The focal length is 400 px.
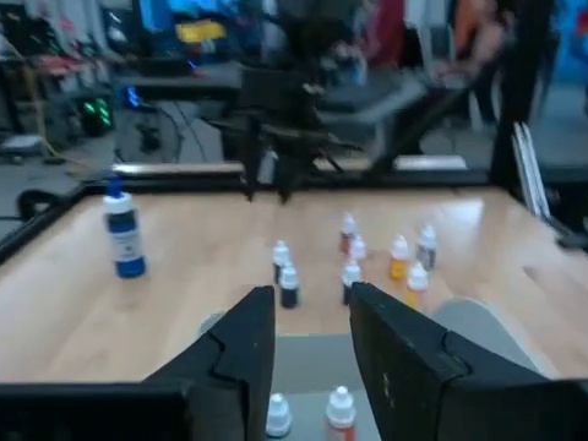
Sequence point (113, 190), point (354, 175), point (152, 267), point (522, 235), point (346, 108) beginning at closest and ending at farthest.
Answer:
point (113, 190) → point (152, 267) → point (522, 235) → point (354, 175) → point (346, 108)

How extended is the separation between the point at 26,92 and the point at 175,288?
157.56 inches

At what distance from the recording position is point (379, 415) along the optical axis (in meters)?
0.086

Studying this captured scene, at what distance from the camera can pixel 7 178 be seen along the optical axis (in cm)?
310.8

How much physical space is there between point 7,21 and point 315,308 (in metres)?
4.280

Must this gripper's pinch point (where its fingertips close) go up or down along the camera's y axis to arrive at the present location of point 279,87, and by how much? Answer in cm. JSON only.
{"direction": "up", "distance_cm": 14.0}

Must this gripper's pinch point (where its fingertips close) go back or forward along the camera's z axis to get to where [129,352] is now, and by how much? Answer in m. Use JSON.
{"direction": "forward", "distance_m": 0.224}

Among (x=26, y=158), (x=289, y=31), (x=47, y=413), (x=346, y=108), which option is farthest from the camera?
(x=26, y=158)

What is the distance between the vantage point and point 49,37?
3550 millimetres

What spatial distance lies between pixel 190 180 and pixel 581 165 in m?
0.674

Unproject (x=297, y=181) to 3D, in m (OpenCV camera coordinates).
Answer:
(0.002, -0.040, 0.415)

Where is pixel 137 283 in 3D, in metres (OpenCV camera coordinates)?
(-0.174, 0.070, 0.430)

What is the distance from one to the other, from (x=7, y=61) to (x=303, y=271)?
13.356 feet

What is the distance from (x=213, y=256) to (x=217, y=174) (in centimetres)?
26.1

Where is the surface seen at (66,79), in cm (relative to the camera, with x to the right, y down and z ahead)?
(-212.4, -132.1, 357.5)

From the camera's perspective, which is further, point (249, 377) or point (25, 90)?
point (25, 90)

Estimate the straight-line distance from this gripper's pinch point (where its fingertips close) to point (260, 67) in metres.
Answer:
0.298

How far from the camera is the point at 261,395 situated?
7.6 centimetres

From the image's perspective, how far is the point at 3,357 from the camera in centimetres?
32.7

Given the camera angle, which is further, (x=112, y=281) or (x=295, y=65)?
(x=112, y=281)

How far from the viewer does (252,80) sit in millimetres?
354

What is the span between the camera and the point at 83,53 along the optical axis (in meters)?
3.713

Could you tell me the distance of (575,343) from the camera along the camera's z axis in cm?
34.5

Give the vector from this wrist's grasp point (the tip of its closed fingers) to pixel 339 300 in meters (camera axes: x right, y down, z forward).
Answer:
(0.041, 0.061, 0.292)

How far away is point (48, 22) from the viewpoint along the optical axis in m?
3.549

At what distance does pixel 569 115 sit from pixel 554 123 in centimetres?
20.1
